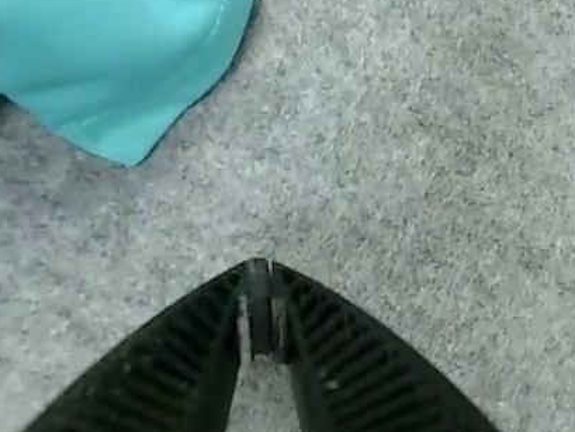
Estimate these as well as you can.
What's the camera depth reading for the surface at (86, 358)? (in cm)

14.3

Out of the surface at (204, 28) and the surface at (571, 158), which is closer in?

surface at (204, 28)

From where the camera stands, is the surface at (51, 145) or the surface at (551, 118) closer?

surface at (51, 145)

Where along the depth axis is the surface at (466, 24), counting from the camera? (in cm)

16.8

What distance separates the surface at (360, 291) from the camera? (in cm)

15.9

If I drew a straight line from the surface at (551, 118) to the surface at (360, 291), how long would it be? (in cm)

7.3

